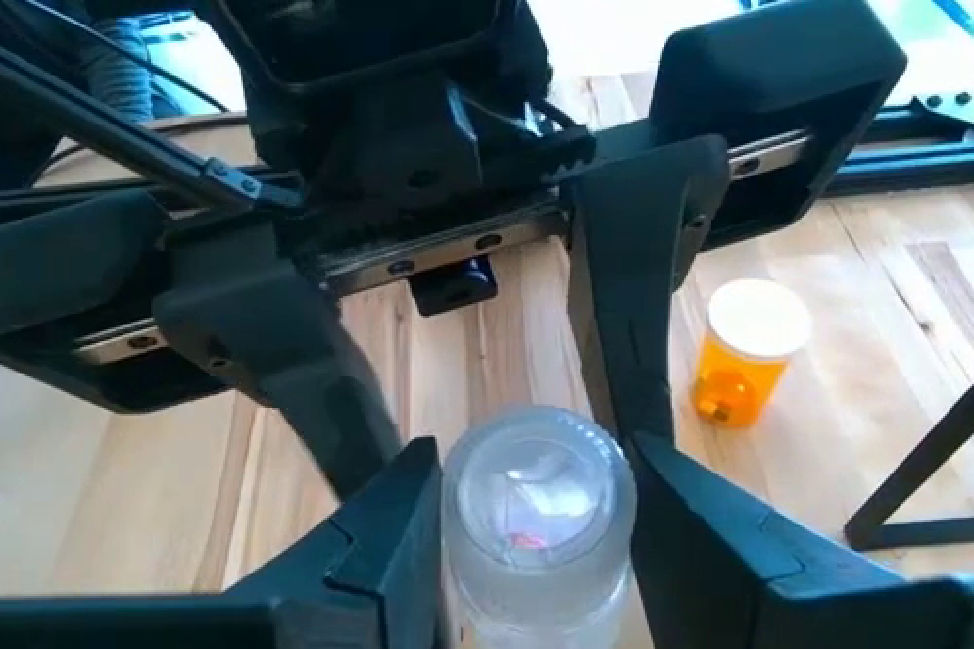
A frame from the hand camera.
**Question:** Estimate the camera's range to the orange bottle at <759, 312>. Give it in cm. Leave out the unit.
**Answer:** 29

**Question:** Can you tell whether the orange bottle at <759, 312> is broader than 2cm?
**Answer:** Yes.

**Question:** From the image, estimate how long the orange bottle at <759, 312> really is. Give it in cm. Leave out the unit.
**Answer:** 7

